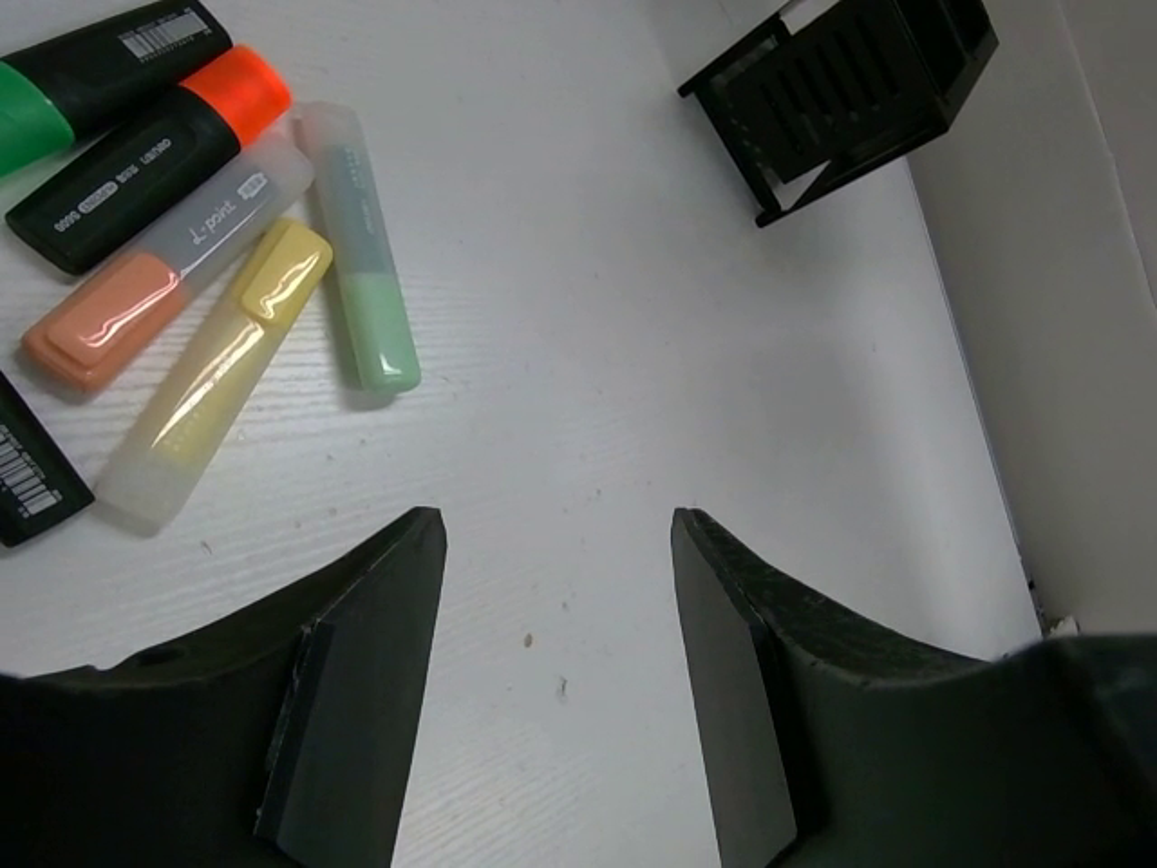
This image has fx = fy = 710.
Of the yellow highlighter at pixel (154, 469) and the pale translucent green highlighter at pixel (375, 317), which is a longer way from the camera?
The pale translucent green highlighter.
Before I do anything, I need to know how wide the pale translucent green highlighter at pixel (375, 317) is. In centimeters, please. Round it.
Roughly 2 centimeters.
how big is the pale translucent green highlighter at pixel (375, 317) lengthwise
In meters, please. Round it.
Roughly 0.12 meters.
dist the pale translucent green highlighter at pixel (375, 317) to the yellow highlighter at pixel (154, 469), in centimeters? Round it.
Roughly 9 centimeters.
